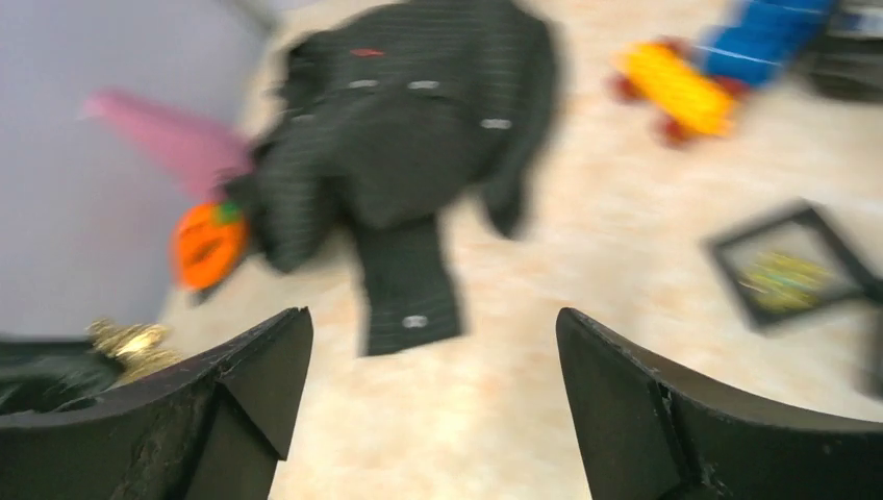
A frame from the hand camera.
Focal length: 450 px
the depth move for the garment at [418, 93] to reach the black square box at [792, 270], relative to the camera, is closer
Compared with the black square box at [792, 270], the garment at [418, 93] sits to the left in the photo.
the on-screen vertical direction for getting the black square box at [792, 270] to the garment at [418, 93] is up
